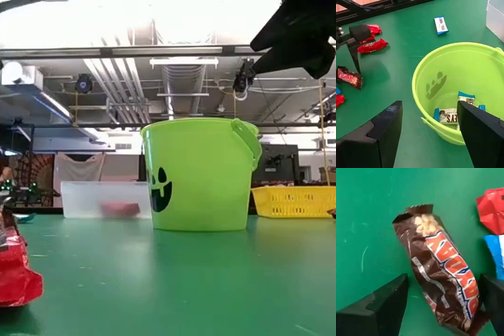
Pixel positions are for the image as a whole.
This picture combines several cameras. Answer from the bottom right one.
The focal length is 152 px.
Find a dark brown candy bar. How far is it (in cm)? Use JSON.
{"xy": [443, 280], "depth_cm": 8.8}
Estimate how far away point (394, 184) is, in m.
0.12
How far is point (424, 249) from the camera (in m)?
0.09
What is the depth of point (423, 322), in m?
0.11
